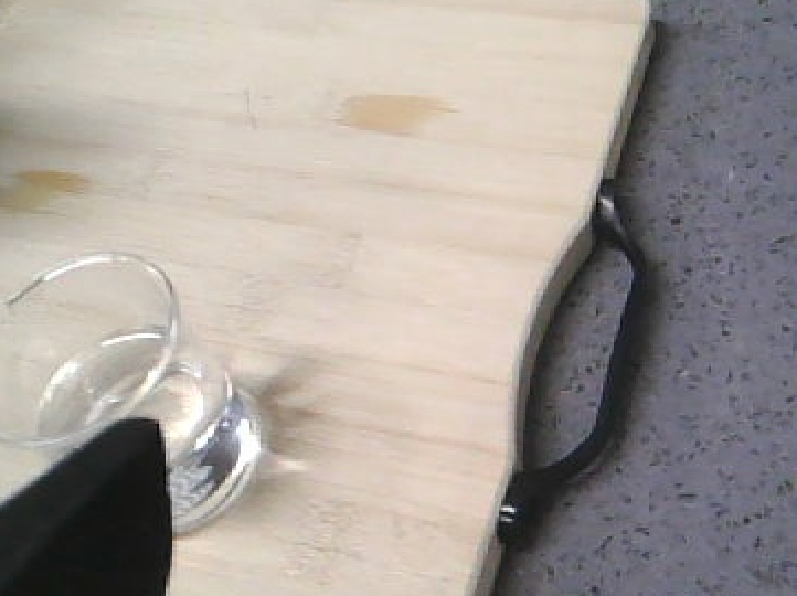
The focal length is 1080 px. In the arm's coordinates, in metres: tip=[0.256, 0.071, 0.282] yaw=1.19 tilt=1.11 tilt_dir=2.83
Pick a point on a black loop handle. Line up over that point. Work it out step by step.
Black loop handle: at (530, 488)
Going straight down, the gripper lands: below the image
Error right in the image ≈ -0.028 m
Error up in the image ≈ 0.075 m
Image right, in the arm's axes = (cos(yaw), sin(yaw)) = (cos(1.19), sin(1.19)) = (0.372, 0.928)
Image up, in the arm's axes = (-sin(yaw), cos(yaw)) = (-0.928, 0.372)
Move = error right × image right + error up × image up = -0.028 × (0.372, 0.928) + 0.075 × (-0.928, 0.372) = (-0.080, 0.002) m
Target = tip + move = (0.256, 0.071) + (-0.080, 0.002) = (0.176, 0.073) m
Length of the move = √((-0.080)² + 0.002²) = 0.080 m
Lined up before the move (within 0.02 m)? 0.080 ≥ 0.02, so no
